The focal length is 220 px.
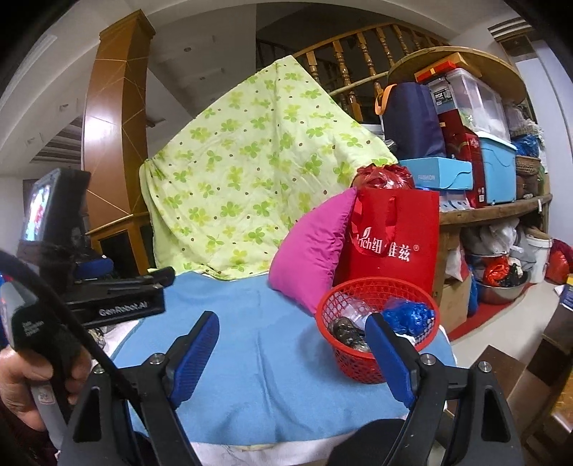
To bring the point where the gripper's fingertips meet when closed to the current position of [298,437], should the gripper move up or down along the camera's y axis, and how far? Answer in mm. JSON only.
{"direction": "down", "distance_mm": 283}

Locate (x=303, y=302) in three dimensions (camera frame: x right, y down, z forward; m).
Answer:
(0.038, 0.146, 0.637)

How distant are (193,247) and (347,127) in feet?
3.300

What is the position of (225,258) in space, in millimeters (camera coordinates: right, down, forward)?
(-350, 32, 1152)

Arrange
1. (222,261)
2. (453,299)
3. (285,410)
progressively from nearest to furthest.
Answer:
(285,410) → (453,299) → (222,261)

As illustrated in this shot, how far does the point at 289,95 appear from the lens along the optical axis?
3.486 ft

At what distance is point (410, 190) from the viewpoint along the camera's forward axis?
43.5 centimetres

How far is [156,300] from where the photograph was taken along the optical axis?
0.130 metres

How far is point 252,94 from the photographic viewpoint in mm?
1160

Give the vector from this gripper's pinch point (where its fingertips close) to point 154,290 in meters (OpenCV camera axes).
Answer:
(-0.094, -0.010, 0.000)

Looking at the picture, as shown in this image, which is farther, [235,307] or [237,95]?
[237,95]

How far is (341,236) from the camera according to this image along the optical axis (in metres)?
0.638

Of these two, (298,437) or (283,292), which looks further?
(283,292)

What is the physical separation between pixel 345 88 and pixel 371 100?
0.277 metres

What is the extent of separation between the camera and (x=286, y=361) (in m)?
0.459

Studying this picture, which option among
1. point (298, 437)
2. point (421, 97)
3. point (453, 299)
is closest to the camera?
point (298, 437)

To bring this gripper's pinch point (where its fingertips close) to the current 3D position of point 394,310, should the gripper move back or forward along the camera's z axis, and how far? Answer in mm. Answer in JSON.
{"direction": "forward", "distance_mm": 228}

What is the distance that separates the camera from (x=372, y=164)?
2.281 feet

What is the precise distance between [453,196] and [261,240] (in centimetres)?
98.4

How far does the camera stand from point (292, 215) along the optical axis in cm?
116.7

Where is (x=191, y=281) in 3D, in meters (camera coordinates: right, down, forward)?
(-0.451, 0.129, 0.930)

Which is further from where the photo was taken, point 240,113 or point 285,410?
point 240,113

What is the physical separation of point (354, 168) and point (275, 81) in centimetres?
92.6

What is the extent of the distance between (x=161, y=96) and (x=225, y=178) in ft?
9.036

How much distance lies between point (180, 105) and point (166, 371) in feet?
14.044

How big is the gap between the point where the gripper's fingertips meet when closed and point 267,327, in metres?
0.506

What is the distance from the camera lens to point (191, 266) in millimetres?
1204
